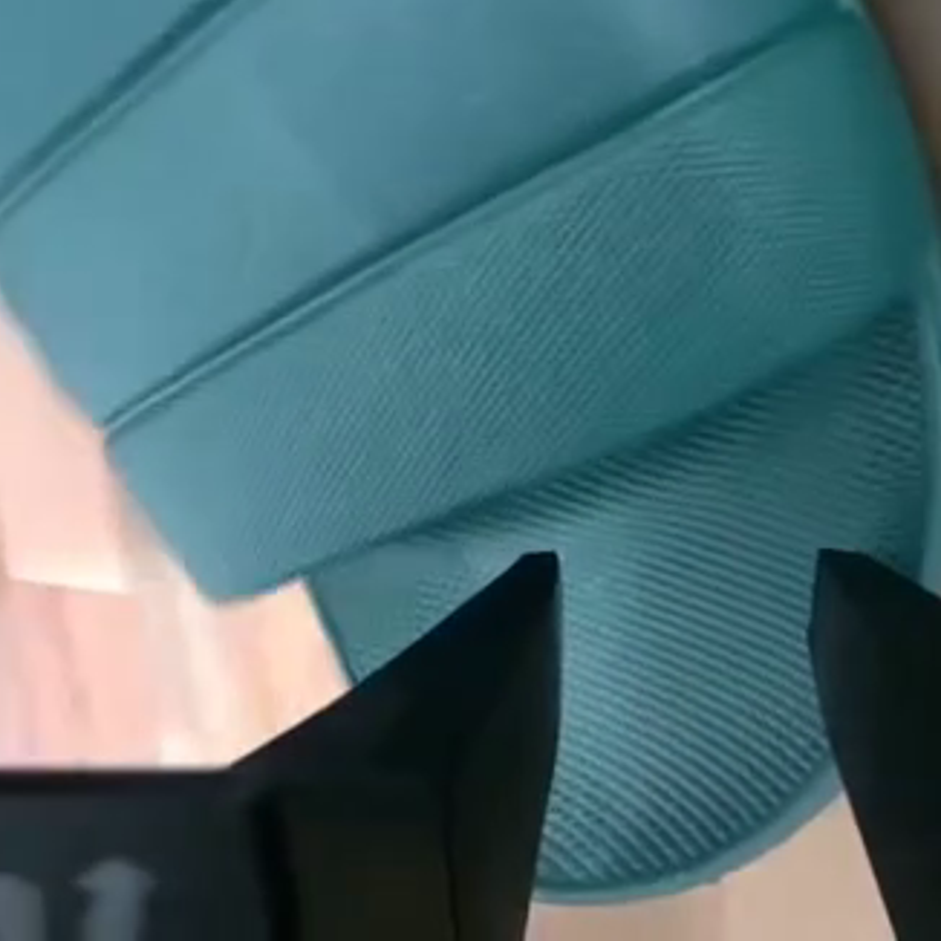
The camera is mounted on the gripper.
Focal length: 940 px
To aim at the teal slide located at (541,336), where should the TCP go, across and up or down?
1.8 cm to the left; 2.9 cm up

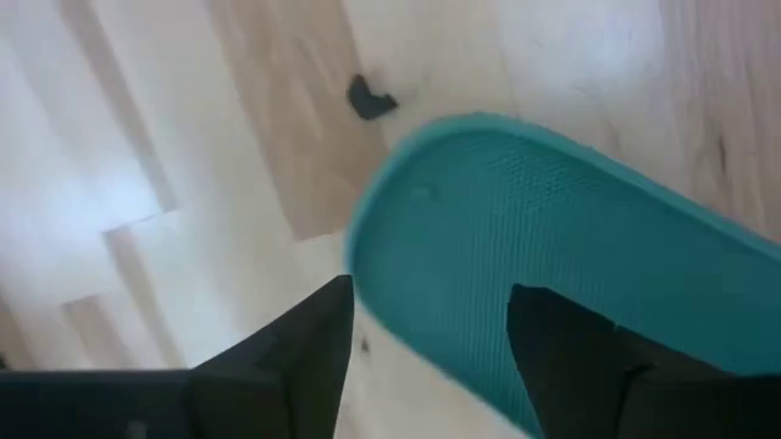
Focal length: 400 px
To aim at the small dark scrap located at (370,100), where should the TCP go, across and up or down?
1.7 cm to the left; 4.7 cm up

